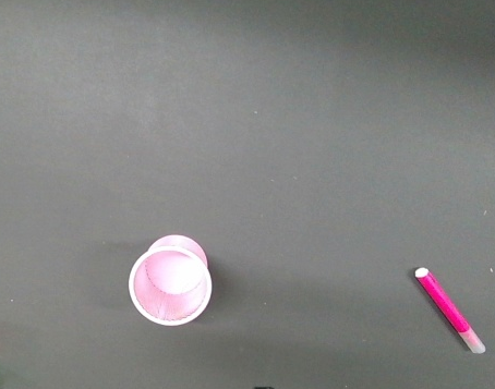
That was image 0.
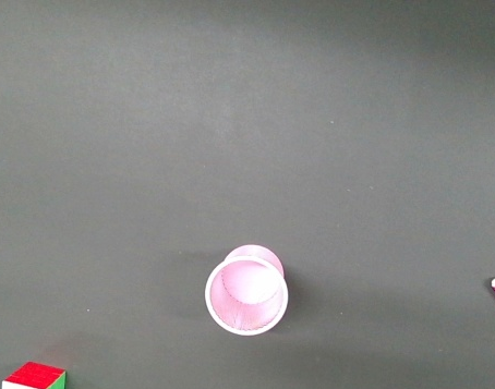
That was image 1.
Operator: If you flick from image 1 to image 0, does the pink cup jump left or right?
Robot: Left
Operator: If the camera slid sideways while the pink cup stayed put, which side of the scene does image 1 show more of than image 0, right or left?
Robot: Left
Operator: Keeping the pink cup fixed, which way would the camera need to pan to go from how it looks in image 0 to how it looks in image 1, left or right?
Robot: Left
